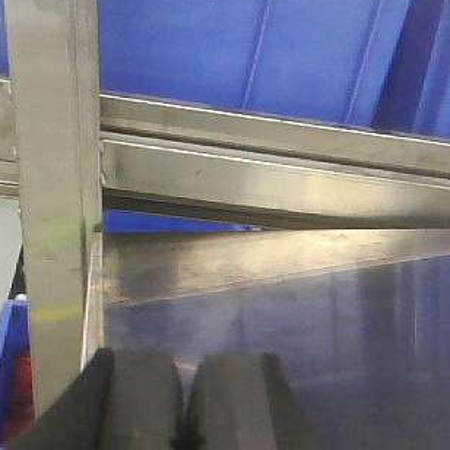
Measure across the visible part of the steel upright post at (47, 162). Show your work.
True size ≈ 6.4 cm
Edge pixels: (18, 164), (100, 161)
Size in the image = sqrt((100 - 18)^2 + (164 - 161)^2) = 82 px
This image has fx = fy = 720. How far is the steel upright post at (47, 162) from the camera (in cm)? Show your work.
Depth = focal length * true size / size in the image = 720 * 6.4 / 82 = 56.2 cm
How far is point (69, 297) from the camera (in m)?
0.610
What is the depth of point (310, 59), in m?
0.664
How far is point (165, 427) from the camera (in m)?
0.093
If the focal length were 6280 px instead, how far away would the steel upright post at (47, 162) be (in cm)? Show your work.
Depth = focal length * true size / size in the image = 6280 * 6.4 / 82 = 490.1 cm
